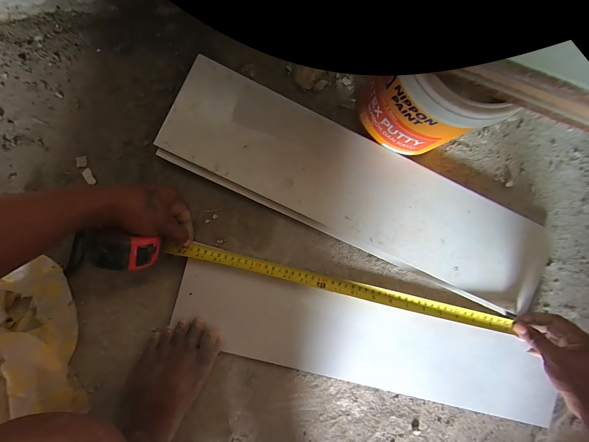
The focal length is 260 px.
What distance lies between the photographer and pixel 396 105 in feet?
0.951

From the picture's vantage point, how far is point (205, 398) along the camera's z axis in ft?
1.218

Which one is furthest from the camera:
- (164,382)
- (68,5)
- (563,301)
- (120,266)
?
(563,301)

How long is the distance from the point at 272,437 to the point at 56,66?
24.98 inches

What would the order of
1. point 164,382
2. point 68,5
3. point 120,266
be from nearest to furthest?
point 120,266
point 164,382
point 68,5

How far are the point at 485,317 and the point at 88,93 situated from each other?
67.2 cm

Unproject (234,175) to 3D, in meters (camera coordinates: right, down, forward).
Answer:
(-0.085, -0.064, 0.359)

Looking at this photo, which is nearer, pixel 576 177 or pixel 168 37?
pixel 168 37

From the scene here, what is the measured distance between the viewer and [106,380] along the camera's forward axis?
1.201 feet

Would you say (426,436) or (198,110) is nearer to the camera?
(198,110)

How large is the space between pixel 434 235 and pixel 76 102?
1.863 ft

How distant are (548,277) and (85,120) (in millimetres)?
767

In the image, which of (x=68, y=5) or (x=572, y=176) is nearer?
(x=68, y=5)

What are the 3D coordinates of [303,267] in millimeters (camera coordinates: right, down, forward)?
(14, 70, 388)

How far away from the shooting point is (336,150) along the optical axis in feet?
1.193

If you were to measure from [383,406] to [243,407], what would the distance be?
215 millimetres

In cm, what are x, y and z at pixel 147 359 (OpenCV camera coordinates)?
(-20.0, 18.8, 34.8)

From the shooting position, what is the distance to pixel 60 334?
343 mm

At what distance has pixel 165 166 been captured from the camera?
1.220 ft

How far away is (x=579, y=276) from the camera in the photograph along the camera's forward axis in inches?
16.73

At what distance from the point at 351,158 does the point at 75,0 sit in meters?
0.451

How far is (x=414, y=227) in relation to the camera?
0.381m

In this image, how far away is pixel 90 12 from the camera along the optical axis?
1.236 feet
